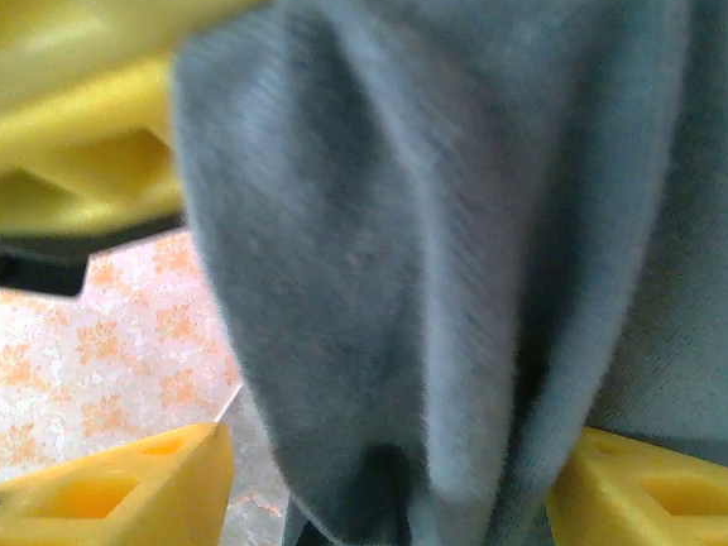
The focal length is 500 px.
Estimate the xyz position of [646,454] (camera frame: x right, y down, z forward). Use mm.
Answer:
(44, 28, 75)

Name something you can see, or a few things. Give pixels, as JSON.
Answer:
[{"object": "hanging cloth", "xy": [392, 214]}]

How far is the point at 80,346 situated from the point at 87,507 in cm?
62.5

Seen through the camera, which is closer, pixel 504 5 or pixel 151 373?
pixel 504 5

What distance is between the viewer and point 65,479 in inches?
2.86

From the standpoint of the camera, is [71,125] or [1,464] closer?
[71,125]

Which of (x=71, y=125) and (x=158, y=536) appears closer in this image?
(x=71, y=125)

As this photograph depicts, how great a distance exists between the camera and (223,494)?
0.093 meters

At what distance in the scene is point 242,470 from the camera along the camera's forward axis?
1.821 ft

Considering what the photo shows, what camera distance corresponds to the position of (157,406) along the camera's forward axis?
68.1cm

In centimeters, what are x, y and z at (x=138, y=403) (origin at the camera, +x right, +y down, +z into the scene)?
(-29.7, 17.2, 66.6)

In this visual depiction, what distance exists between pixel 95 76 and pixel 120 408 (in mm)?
711

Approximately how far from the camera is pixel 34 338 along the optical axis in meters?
0.588

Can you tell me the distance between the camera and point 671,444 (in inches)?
3.09

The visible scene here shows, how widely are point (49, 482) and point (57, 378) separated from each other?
2.073 ft

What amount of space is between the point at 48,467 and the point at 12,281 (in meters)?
0.665

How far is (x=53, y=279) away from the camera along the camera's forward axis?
8.4 cm

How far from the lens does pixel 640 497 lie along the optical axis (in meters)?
0.064
